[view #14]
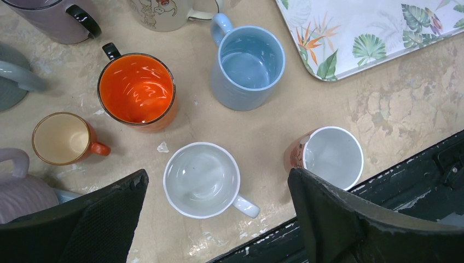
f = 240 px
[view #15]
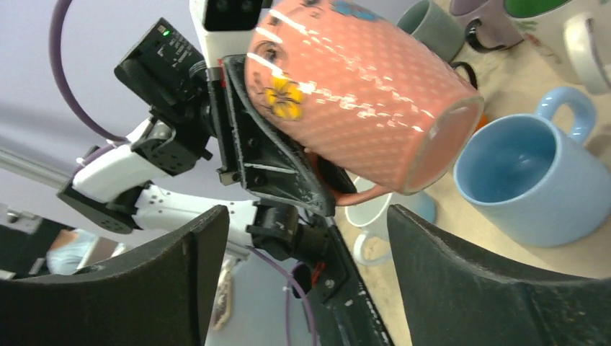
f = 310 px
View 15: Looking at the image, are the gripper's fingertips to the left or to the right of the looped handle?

Left.

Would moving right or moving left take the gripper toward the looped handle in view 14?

Left.

